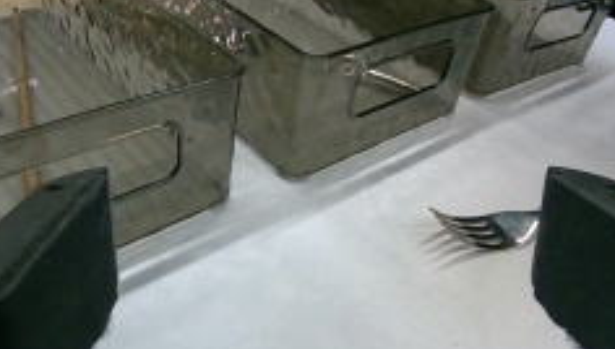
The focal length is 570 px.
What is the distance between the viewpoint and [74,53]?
1.224ft

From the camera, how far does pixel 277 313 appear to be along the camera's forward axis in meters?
0.238

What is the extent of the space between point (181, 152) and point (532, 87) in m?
0.306

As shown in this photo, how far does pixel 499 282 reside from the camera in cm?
27.1

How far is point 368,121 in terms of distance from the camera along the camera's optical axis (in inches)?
12.59

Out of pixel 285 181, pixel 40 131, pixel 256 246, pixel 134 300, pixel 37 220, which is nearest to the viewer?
pixel 37 220

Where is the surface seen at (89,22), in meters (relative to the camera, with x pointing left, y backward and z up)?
(0.138, -0.350, 0.097)

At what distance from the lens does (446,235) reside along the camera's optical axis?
0.292 meters

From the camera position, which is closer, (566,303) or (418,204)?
(566,303)

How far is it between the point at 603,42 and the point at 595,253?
525 millimetres

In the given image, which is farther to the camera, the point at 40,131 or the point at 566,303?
the point at 40,131

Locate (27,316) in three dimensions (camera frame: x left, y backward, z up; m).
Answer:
(0.033, -0.066, -0.017)

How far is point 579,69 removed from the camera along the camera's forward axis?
1.563 feet

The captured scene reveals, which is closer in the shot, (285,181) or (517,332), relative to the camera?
(517,332)

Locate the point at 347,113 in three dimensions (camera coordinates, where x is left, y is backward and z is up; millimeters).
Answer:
(-21, -302, 33)

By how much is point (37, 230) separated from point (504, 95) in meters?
0.397

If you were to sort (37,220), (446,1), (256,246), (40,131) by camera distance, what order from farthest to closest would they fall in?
1. (446,1)
2. (256,246)
3. (40,131)
4. (37,220)

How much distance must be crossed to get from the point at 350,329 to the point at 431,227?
82mm

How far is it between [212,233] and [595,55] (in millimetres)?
402

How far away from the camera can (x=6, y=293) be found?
6.1 centimetres

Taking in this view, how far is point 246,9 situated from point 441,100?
7.96 inches

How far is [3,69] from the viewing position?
0.348 m

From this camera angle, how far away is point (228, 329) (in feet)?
0.750
